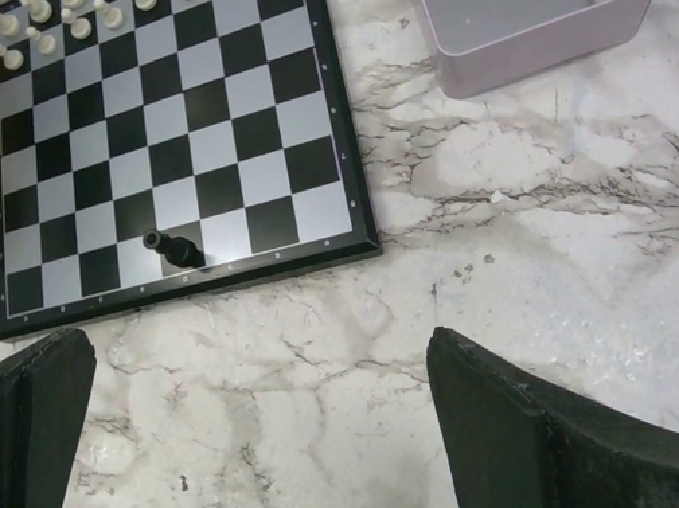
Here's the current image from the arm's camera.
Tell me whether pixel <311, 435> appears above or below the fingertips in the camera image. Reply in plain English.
In the camera image, pixel <311, 435> is below the fingertips.
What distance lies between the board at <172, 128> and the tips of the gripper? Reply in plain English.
Something like 28.5 cm.
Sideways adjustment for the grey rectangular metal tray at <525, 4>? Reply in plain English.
Probably 15.8 cm to the right.
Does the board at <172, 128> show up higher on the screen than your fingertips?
Yes.
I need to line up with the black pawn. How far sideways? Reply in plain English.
About 5.9 cm to the left.
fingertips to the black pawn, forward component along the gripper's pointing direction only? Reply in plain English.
16.7 cm in the pointing direction.
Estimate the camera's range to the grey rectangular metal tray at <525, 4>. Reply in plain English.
Close to 35.5 cm.
